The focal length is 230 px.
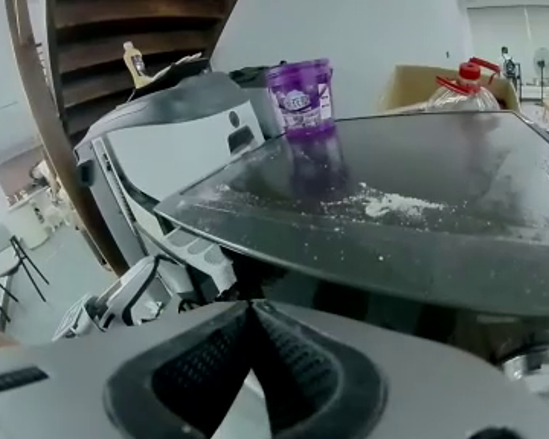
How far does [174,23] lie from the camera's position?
1131 millimetres

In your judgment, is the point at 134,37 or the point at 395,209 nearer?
the point at 395,209

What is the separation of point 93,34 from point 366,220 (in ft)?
5.166

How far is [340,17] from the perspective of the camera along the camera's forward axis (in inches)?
40.52

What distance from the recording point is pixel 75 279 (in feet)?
5.717

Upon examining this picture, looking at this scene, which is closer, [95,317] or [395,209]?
[395,209]

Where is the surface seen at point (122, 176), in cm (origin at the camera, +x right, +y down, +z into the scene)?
(-46.2, -12.5, 61.2)

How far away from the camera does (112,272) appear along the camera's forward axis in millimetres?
1744

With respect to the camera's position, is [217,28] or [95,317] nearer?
[95,317]

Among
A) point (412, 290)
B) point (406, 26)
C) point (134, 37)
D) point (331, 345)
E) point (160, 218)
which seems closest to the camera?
point (331, 345)

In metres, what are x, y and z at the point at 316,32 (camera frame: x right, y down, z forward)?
(0.281, -1.121, 1.143)

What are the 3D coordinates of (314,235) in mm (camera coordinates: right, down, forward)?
(37, 15, 210)

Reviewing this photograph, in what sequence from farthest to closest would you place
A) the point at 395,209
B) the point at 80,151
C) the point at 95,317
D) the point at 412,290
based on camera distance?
the point at 80,151, the point at 95,317, the point at 395,209, the point at 412,290

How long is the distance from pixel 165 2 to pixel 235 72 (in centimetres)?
68.5

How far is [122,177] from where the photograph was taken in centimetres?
61.6

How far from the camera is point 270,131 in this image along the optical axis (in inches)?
44.36

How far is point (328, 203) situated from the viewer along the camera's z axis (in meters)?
0.252

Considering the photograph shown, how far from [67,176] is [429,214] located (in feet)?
5.697

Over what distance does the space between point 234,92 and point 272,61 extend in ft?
3.180

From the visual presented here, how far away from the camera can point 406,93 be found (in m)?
0.870

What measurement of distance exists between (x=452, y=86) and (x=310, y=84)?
396mm

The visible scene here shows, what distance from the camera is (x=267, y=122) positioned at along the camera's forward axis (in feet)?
3.641

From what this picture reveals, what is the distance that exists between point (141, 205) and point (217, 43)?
1602 mm
